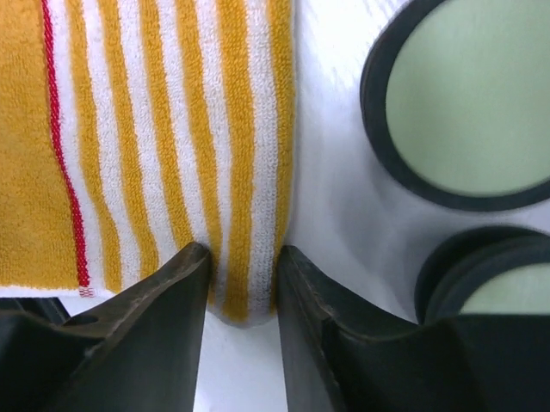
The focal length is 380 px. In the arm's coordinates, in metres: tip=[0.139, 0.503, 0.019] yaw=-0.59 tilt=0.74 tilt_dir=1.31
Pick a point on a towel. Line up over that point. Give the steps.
Towel: at (89, 115)
Going straight down, the gripper lands at: (240, 251)
Offset right in the image: about -0.054 m
Offset up in the image: about 0.054 m
Image right, in the arm's axes = (cos(yaw), sin(yaw)) = (cos(-0.59), sin(-0.59)) = (0.831, -0.556)
Image up, in the arm's axes = (-sin(yaw), cos(yaw)) = (0.556, 0.831)
Move = offset right * image right + offset up * image up = -0.054 * (0.831, -0.556) + 0.054 * (0.556, 0.831) = (-0.015, 0.075) m
Target = tip + move = (0.139, 0.503) + (-0.015, 0.075) = (0.124, 0.578) m
Distance to move = sqrt((-0.015)^2 + 0.075^2) = 0.076 m
Lined up before the move (within 0.02 m)? 0.076 >= 0.02, so no
